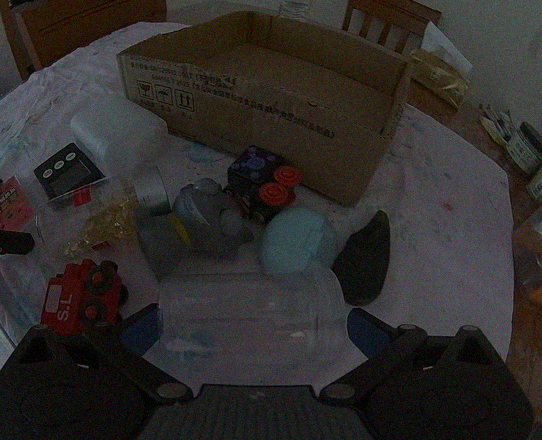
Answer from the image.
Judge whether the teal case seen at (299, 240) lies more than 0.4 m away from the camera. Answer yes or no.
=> No
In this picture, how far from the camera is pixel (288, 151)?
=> 0.213 m
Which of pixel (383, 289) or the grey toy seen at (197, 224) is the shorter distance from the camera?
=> The grey toy seen at (197, 224)
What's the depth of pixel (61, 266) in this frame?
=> 0.166 m
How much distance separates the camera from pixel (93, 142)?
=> 0.191 m
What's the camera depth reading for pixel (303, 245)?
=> 0.179 m
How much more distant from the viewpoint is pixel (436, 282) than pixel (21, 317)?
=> 0.069 m
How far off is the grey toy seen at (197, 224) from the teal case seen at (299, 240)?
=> 0.064 m
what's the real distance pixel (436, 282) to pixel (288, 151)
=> 0.162 m
